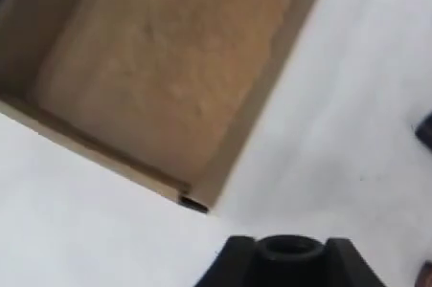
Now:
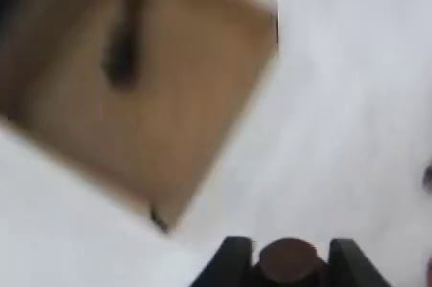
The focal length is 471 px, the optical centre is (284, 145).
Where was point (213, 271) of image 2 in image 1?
on the gripper
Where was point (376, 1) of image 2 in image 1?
out of view
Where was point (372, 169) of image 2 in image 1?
out of view
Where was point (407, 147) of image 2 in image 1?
out of view
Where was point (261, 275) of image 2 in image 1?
on the gripper
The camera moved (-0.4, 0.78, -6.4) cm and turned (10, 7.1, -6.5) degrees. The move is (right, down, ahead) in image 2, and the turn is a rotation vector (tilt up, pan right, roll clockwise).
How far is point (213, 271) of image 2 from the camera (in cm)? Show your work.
Match in image 1: it moves with the camera, so can't triangulate
Depth ≈ 9.5 cm
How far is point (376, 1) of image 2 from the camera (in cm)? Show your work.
Match in image 1: out of view, so can't triangulate
Depth ≈ 38.0 cm
